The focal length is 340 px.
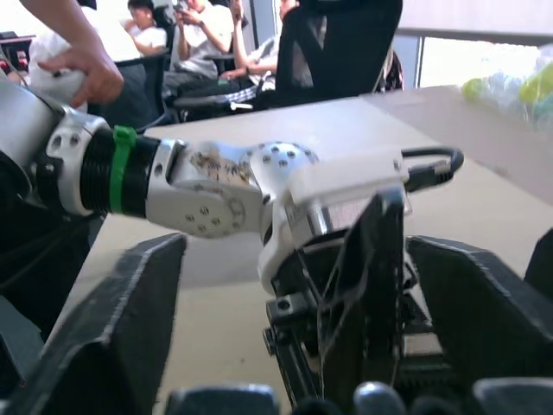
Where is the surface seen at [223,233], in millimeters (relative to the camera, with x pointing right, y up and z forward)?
(-38, -18, 227)

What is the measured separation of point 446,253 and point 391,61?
1196 mm

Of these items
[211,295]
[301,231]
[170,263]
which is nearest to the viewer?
[170,263]

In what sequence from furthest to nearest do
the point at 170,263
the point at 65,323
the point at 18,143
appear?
the point at 18,143, the point at 170,263, the point at 65,323

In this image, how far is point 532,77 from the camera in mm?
470

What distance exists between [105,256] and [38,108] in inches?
5.58

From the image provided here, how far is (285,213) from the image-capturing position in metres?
0.150

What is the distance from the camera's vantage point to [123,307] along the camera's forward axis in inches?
2.46

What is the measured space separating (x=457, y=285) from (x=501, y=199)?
0.934ft

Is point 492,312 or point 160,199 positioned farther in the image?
point 160,199

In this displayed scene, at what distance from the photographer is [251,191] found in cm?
21.1

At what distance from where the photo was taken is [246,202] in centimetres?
21.5

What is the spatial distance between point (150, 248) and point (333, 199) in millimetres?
73

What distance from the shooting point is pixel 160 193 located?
20.9 centimetres

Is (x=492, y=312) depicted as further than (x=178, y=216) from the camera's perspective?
No

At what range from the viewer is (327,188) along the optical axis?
0.130 metres

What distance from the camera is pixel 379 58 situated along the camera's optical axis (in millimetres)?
994

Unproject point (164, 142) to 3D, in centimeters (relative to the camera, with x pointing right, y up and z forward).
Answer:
(-7.4, 4.1, 21.6)

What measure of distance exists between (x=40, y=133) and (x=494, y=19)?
3.686 ft

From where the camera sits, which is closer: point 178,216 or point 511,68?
point 178,216

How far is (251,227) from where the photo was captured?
227 millimetres

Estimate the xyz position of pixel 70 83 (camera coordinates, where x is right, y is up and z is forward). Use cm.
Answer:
(-29.6, 17.3, 47.3)
